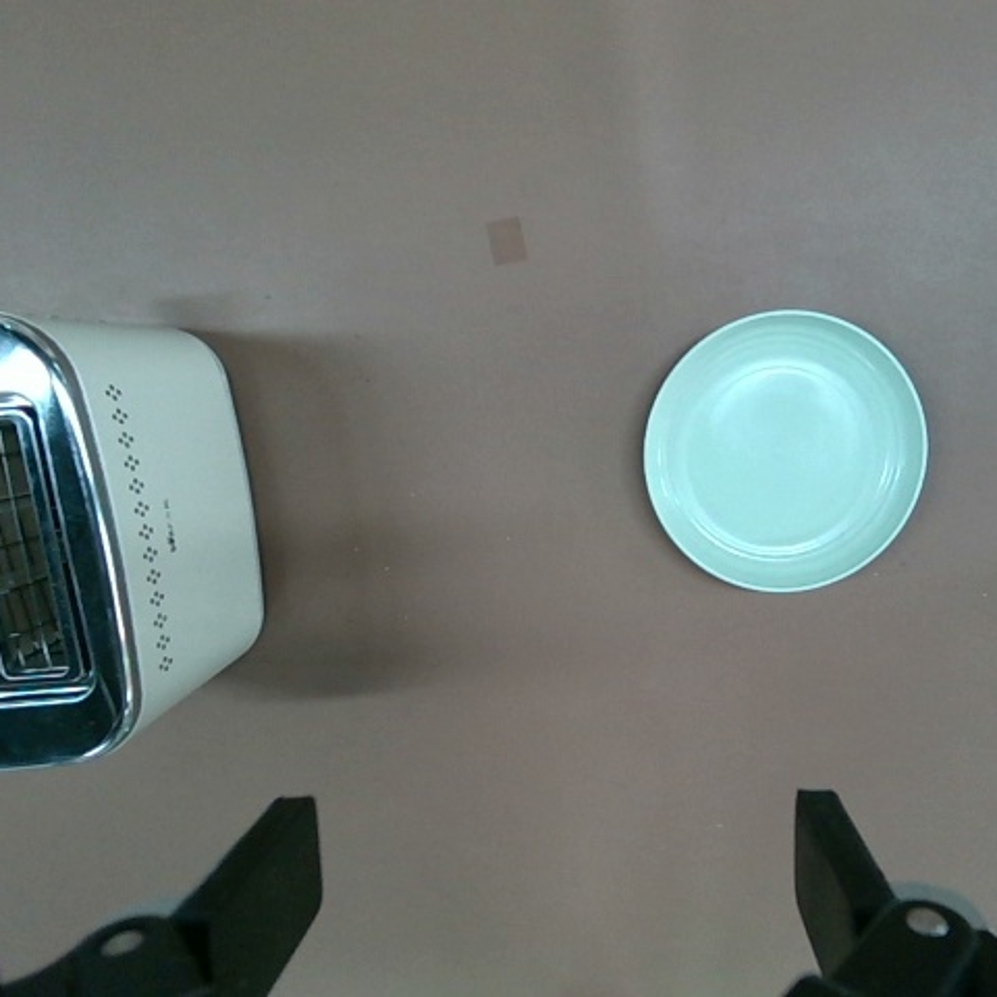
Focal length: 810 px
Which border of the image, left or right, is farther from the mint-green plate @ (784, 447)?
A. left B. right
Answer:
A. left
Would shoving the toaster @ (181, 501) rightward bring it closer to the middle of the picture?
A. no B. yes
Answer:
B. yes
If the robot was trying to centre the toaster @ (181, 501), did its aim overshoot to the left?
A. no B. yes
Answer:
A. no
